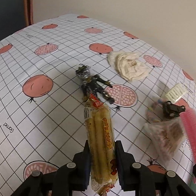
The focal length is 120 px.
Camera distance of the cream cloth seen at (129, 67) (cm)? Just the number.
25.4
I'd like to know the distance between the pomegranate-print tablecloth seen at (14, 105) and the yellow snack pack seen at (101, 139). Answer in cm. Just the number.
19.8
The spot at (115, 94): less than 40 centimetres from camera?
Yep.
